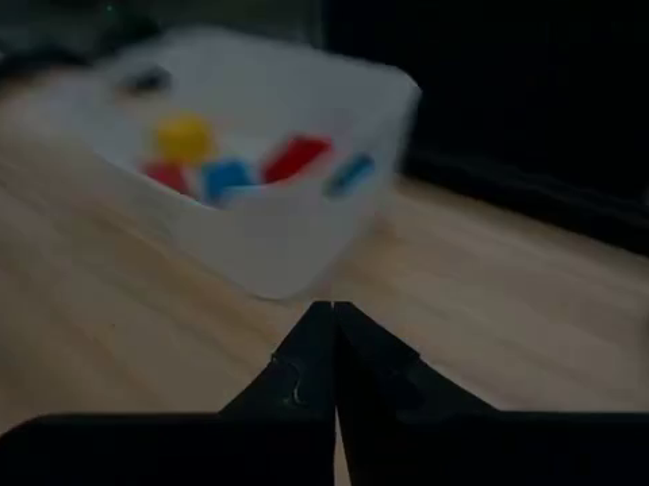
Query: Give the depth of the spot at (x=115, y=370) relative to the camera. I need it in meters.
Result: roughly 0.213 meters
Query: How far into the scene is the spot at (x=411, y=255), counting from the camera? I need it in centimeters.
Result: roughly 27.0 centimeters
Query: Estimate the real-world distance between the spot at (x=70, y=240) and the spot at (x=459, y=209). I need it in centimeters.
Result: roughly 26.4 centimeters
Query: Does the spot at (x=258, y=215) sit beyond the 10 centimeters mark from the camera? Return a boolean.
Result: true
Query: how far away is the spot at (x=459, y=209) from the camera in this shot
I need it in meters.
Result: roughly 0.302 meters
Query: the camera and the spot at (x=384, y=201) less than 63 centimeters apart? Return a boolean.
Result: true
